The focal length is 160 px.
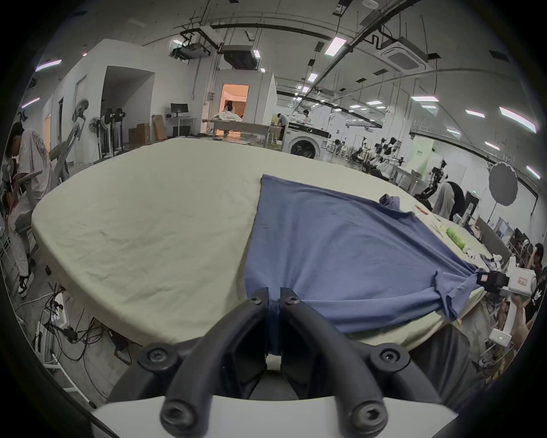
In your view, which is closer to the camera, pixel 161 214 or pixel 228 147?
pixel 161 214

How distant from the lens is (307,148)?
6.881 feet

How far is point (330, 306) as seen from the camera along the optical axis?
0.130 meters

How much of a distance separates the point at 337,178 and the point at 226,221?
66.9 cm

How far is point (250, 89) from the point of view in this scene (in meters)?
5.227

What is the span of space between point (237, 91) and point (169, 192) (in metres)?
7.414

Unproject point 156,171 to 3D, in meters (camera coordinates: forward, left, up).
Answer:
(0.426, 0.385, 0.157)

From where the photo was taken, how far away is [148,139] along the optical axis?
3669mm

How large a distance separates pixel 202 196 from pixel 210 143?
786 millimetres

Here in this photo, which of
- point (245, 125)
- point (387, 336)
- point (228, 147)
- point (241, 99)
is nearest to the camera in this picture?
point (387, 336)

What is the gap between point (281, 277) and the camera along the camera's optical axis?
20.2 centimetres

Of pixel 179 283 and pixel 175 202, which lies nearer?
pixel 179 283

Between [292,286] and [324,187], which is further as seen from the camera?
[324,187]

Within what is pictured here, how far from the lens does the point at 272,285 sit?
16.6cm

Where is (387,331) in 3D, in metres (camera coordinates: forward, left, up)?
(0.139, -0.145, -0.143)

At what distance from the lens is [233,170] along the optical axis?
540mm

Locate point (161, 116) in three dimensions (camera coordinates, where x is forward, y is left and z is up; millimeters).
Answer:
(3781, 3709, 3396)

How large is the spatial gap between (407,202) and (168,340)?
115.8 cm

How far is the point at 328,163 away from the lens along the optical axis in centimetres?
109.7

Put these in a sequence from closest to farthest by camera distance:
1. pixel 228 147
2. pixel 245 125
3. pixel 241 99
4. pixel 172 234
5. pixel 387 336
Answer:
1. pixel 387 336
2. pixel 172 234
3. pixel 228 147
4. pixel 245 125
5. pixel 241 99

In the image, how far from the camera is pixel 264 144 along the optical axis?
2.235m

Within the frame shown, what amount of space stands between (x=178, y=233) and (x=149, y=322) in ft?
0.491

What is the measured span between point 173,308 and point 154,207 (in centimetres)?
22.5
